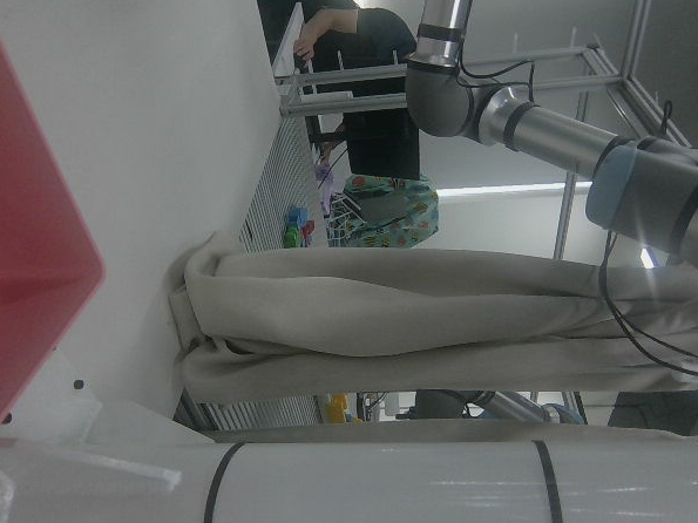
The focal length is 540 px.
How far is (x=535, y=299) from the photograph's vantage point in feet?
2.647

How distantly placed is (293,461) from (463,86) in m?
0.745

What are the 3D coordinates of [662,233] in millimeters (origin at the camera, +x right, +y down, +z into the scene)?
(398, -35, 690)

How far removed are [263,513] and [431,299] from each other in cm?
44.8

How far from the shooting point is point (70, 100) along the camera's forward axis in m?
0.586

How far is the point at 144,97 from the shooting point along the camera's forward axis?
2.481 feet

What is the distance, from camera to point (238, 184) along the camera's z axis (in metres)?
1.131

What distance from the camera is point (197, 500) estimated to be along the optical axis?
42.7 cm

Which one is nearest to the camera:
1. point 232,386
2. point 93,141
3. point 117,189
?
point 93,141

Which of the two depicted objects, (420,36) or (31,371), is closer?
(31,371)

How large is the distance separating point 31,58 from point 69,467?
0.386m

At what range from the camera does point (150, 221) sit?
75.1cm

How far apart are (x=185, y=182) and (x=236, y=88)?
36.4 cm

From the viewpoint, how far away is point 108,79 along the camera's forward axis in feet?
2.183

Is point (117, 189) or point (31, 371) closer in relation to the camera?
point (31, 371)

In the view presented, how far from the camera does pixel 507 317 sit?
2.593ft

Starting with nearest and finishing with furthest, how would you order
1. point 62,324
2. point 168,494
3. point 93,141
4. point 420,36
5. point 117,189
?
point 62,324 → point 168,494 → point 93,141 → point 117,189 → point 420,36

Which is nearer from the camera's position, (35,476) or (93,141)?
(35,476)

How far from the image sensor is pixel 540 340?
80.5cm

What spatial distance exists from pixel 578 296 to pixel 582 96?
1078 mm

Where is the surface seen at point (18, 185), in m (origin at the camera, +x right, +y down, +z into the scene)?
(-0.250, -0.057, 0.409)

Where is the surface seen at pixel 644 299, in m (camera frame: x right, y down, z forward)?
(0.438, 0.057, 0.804)

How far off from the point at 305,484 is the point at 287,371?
0.377 metres
